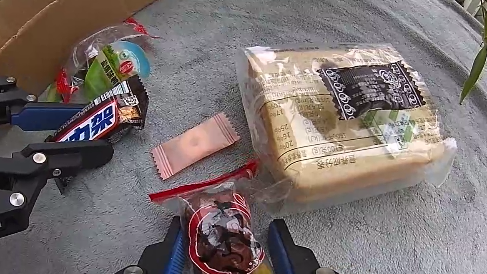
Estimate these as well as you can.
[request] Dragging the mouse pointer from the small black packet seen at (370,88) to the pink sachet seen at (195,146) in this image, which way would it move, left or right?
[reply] left
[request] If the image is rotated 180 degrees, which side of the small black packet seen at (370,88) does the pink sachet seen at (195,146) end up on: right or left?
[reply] right
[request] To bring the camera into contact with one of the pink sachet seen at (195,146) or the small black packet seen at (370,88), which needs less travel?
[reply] the small black packet
